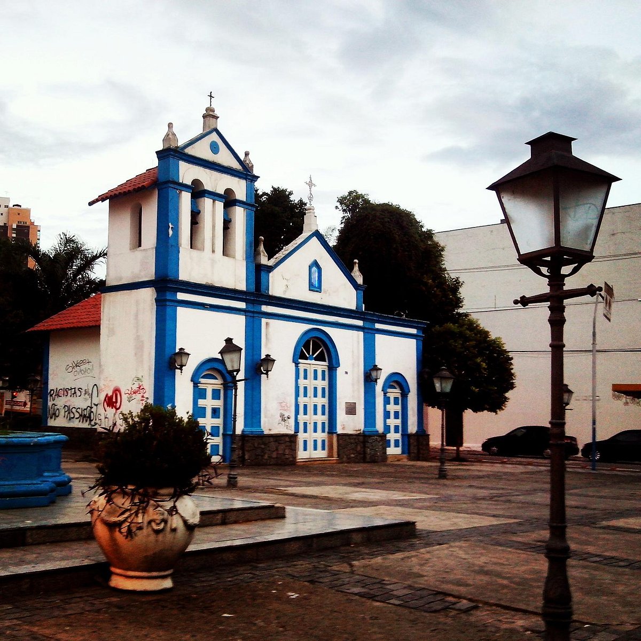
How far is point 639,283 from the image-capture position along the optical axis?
117 feet

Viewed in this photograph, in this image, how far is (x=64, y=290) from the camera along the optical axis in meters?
30.3

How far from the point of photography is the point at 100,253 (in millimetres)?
30203

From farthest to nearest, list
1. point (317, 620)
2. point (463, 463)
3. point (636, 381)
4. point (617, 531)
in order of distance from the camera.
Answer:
point (636, 381)
point (463, 463)
point (617, 531)
point (317, 620)

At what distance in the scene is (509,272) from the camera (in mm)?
39625

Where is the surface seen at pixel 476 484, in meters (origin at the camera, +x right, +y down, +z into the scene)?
(3.69, 3.88, 18.27)

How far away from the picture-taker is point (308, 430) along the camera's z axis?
23.7 meters

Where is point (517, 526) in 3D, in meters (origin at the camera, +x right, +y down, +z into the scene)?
(2.77, 2.89, 10.82)

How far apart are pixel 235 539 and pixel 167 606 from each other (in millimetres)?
2093

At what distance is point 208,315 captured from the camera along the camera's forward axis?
818 inches

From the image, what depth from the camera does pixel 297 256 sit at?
78.2 feet

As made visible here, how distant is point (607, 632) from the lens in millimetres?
5621

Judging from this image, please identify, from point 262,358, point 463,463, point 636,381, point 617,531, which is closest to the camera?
point 617,531

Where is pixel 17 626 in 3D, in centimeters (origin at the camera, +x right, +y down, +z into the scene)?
(-209, 211, 532)

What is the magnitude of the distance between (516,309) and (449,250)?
18.2 feet

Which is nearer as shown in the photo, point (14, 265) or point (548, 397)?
point (14, 265)

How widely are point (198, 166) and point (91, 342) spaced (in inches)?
241

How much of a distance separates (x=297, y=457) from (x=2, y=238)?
80.0 ft

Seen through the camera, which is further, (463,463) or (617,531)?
(463,463)

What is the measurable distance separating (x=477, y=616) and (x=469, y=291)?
3600cm

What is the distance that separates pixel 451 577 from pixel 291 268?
16.9m

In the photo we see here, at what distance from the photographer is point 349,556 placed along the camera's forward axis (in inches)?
326

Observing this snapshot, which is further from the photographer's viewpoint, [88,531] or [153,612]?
[88,531]
